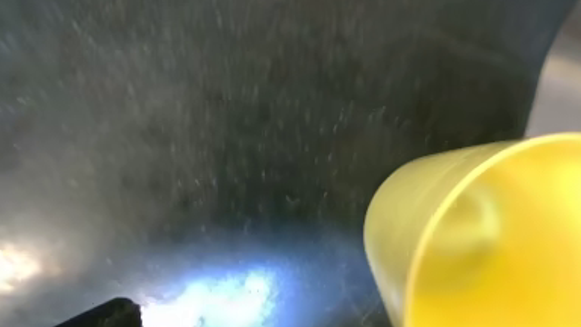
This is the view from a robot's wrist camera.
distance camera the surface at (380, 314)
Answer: It's 7.5 inches away.
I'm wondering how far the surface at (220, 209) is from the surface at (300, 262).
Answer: Roughly 1.4 inches in a straight line.
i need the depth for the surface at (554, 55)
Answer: The camera is 7.5 inches from the surface at (554, 55).
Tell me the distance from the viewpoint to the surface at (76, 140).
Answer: That's 6.7 inches.
